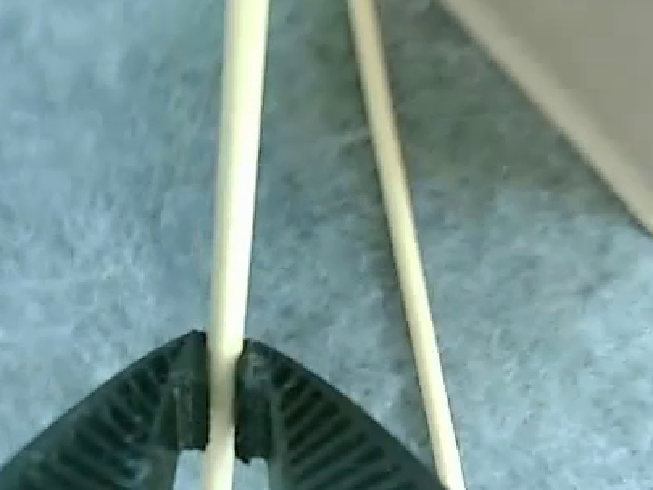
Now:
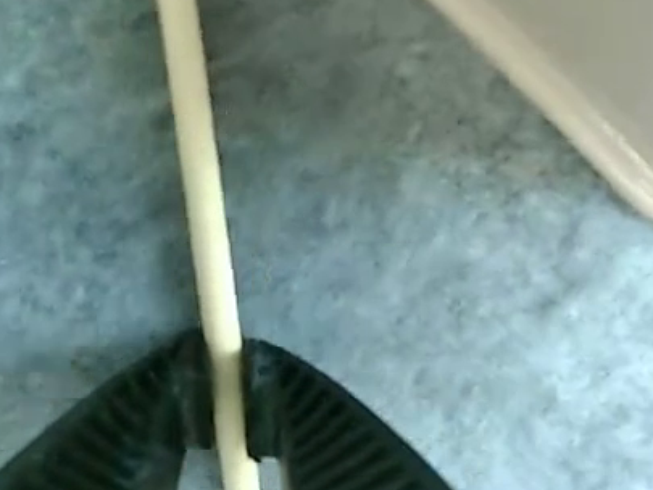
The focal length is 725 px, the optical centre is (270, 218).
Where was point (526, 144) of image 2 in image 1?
[576, 181]
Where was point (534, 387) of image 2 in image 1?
[579, 345]
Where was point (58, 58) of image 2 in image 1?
[286, 107]
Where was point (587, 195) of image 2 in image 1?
[616, 219]
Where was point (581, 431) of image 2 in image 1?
[610, 378]
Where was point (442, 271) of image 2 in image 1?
[520, 261]
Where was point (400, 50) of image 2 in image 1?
[497, 117]
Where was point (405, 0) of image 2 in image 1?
[501, 87]
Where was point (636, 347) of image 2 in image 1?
[648, 324]
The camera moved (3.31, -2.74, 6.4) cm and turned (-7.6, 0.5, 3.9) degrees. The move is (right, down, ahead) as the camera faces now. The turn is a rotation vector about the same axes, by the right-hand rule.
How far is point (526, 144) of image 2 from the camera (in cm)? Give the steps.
Same point in image 1: (576, 181)
Lens distortion: small
With the camera's turn undone = (576, 181) rotated by (7.6, -0.5, -3.9) degrees = (567, 63)
Shift in y = 63 - 144 = -81 px
Pixels from centre = 63 - 218 = -155 px
Depth = (focal length * move down - pixels from centre * move ahead) / shift = (725 * (-2.74) - (-155) * 6.4) / (-81) = (-1986.5 - (-992)) / (-81) = -994.5 / (-81) = 12.3 cm
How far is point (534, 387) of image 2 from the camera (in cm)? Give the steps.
Same point in image 1: (579, 345)
Lens distortion: small
With the camera's turn undone = (579, 345) rotated by (7.6, -0.5, -3.9) degrees = (572, 227)
Shift in y = 227 - 387 = -160 px
Pixels from centre = 227 - 218 = 9 px
Depth = (focal length * move down - pixels from centre * move ahead) / shift = (725 * (-2.74) - 9 * 6.4) / (-160) = (-1986.5 - 57.6) / (-160) = -2044.1 / (-160) = 12.8 cm
